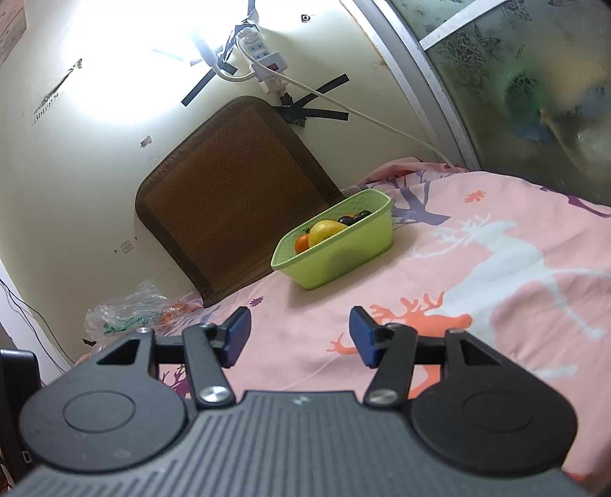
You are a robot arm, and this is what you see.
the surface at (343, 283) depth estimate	332 mm
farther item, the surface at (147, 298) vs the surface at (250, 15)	the surface at (147, 298)
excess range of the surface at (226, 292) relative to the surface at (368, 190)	124 mm
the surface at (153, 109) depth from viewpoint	540 mm
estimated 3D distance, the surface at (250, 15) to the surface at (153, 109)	314 mm
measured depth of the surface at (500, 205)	261 mm
